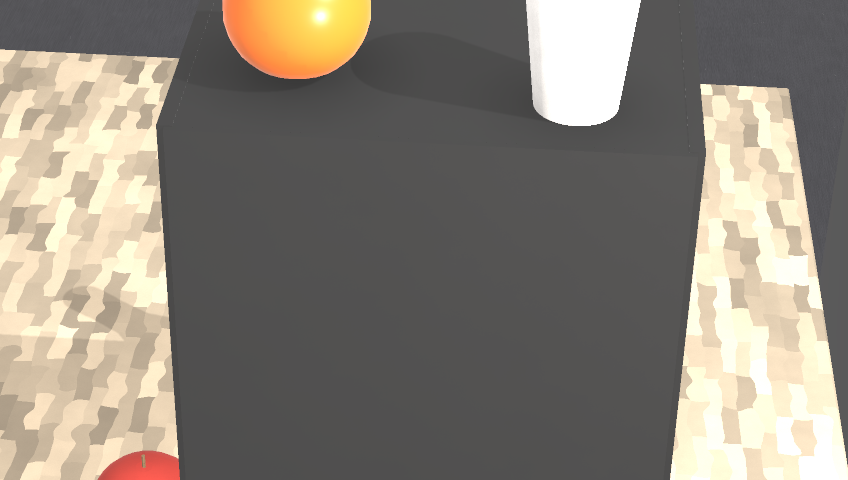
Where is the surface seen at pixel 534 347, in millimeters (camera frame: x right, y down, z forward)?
(61, 59, 1114)

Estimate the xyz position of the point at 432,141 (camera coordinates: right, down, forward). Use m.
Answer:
(0.004, -0.051, 1.046)

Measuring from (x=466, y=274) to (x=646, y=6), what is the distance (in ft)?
0.675

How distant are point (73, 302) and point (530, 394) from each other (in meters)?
0.701

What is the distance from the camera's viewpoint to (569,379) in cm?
112.4

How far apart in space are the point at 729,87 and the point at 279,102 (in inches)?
41.64

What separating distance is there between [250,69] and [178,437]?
223 millimetres

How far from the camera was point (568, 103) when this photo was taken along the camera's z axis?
3.455 ft

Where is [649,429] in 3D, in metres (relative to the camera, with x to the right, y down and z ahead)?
(0.127, 0.107, 1.140)

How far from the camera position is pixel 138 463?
1.444m

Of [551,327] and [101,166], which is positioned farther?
[101,166]

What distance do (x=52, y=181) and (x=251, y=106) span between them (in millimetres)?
857

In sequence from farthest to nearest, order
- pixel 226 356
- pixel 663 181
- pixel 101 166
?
pixel 101 166
pixel 226 356
pixel 663 181

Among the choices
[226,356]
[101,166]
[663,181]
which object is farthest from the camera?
[101,166]

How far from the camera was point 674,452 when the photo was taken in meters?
1.581

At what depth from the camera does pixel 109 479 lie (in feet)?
4.722

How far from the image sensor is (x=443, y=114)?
1.069m

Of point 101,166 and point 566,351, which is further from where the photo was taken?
point 101,166

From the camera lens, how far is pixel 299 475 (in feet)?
3.864

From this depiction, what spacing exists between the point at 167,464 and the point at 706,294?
0.541 m

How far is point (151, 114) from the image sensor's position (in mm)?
1995

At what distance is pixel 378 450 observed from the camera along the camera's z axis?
1163mm
